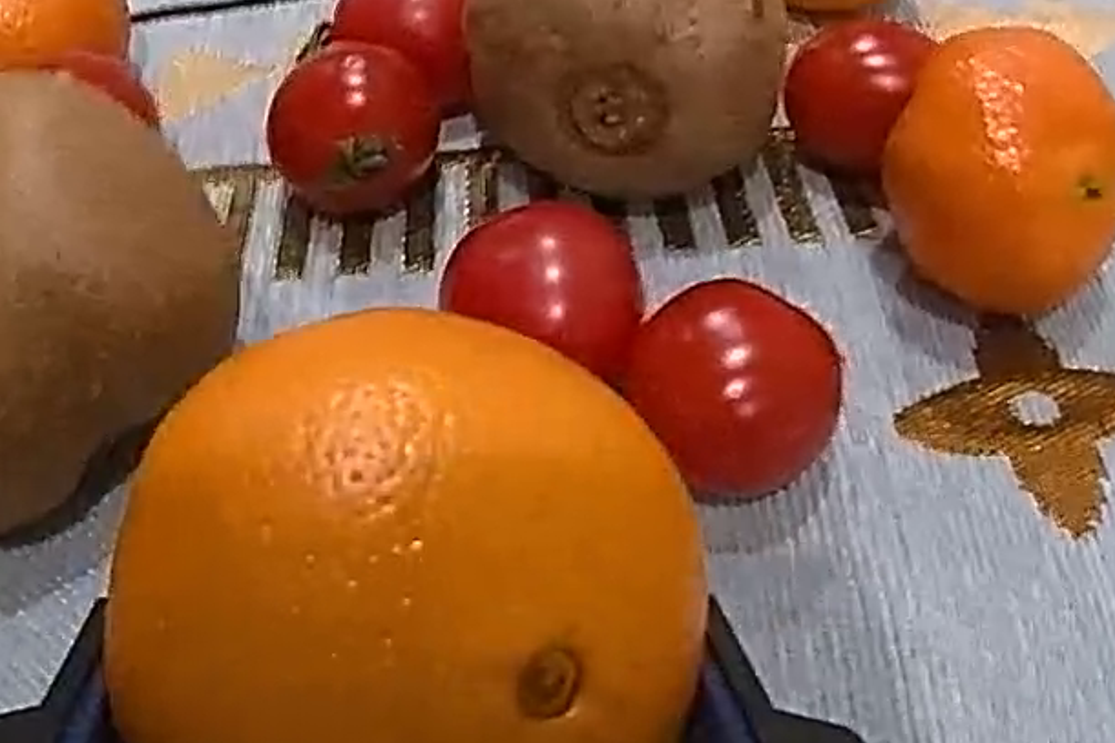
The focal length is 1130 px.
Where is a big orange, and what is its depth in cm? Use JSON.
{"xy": [406, 575], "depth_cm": 8.7}
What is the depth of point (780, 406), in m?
0.132
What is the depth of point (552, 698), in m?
0.089
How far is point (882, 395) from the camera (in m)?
0.153
